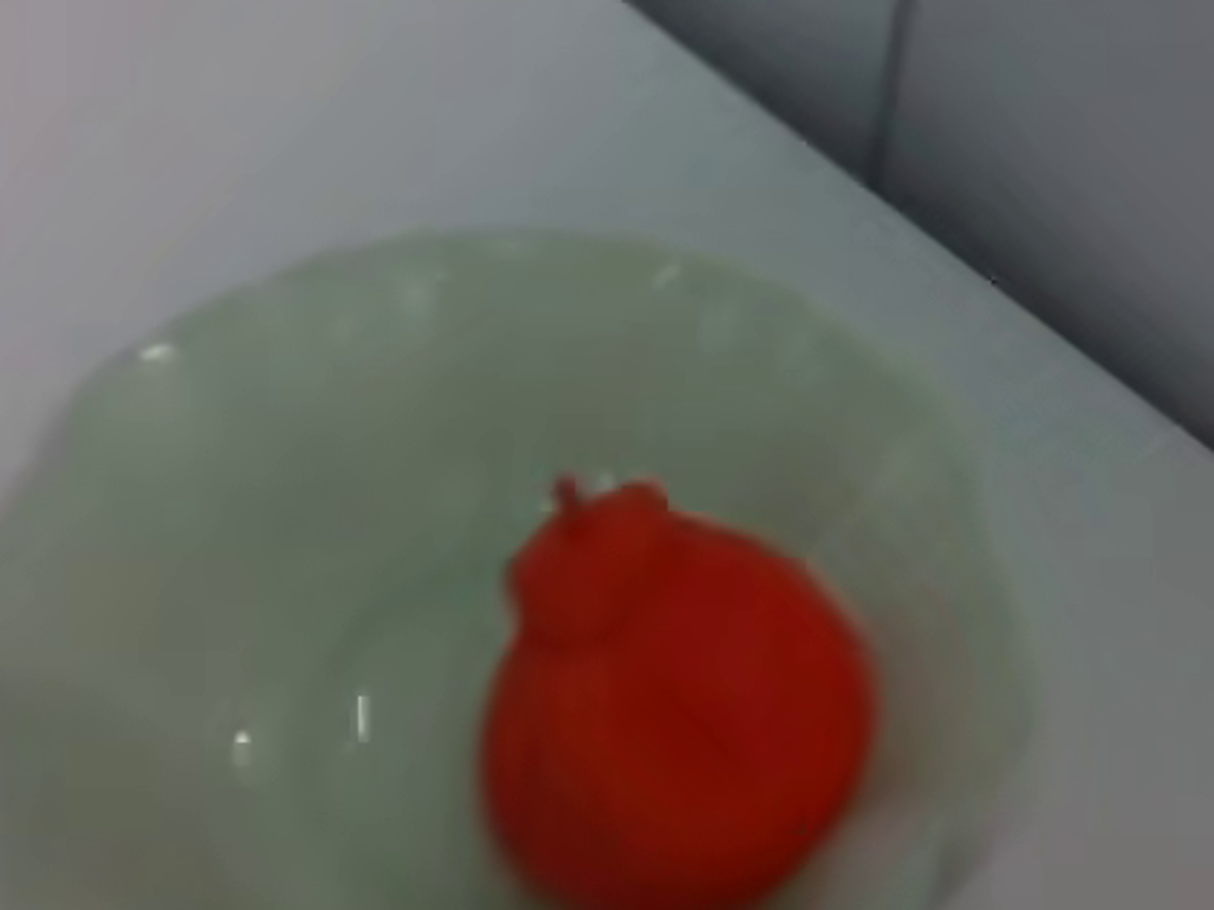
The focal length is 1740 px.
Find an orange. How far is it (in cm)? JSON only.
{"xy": [674, 712], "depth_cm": 35.0}
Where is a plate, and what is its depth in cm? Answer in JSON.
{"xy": [203, 452], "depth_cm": 41.1}
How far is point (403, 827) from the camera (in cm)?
38.3
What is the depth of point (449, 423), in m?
0.44
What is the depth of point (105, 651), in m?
0.40
